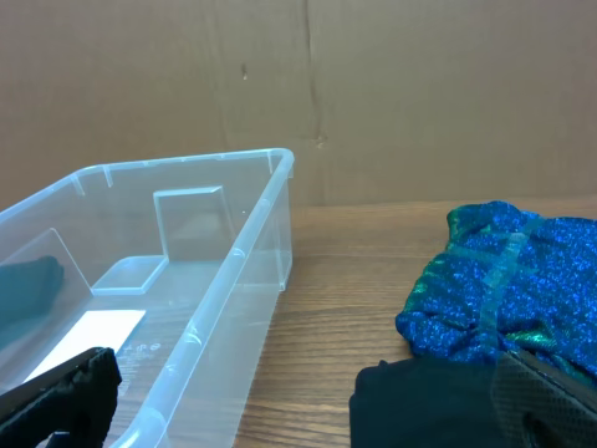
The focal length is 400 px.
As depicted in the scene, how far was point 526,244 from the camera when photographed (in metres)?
0.365

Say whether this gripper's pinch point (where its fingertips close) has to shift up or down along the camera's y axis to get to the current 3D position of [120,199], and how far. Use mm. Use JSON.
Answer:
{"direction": "up", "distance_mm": 66}

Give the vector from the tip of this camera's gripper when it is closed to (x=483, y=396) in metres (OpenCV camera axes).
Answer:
(0.117, 0.076, 0.161)

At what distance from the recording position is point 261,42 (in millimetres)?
566

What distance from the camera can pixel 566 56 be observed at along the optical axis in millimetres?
504

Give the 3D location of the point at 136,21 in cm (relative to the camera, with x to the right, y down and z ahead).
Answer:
(-23.5, -29.3, 58.4)

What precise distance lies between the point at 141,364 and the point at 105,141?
0.443 m

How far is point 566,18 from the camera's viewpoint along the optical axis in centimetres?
48.7

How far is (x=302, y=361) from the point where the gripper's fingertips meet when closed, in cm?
27.0

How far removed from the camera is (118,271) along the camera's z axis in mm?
525

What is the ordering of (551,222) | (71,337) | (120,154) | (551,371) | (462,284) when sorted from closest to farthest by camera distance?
(551,371) → (462,284) → (551,222) → (71,337) → (120,154)

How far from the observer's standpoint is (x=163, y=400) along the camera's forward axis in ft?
0.536

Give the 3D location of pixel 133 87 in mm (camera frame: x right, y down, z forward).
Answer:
(-255, -212, 627)

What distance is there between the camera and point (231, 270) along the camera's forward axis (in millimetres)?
250

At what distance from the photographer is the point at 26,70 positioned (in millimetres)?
645

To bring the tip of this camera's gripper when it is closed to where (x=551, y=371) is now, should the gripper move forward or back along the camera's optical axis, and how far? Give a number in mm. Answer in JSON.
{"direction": "back", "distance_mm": 18}

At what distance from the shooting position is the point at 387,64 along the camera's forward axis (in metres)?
0.548

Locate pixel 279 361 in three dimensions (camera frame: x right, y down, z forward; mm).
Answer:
(-17, 121, 355)

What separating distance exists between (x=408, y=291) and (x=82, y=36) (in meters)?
0.594

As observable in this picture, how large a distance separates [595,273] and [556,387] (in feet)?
1.041

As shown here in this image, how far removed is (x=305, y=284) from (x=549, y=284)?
0.785ft

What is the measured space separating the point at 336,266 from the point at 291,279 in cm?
5.6

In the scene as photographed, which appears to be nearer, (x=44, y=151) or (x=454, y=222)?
(x=454, y=222)

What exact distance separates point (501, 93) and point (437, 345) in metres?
0.393

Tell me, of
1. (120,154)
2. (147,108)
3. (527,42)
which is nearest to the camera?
(527,42)

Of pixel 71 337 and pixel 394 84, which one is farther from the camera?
pixel 394 84
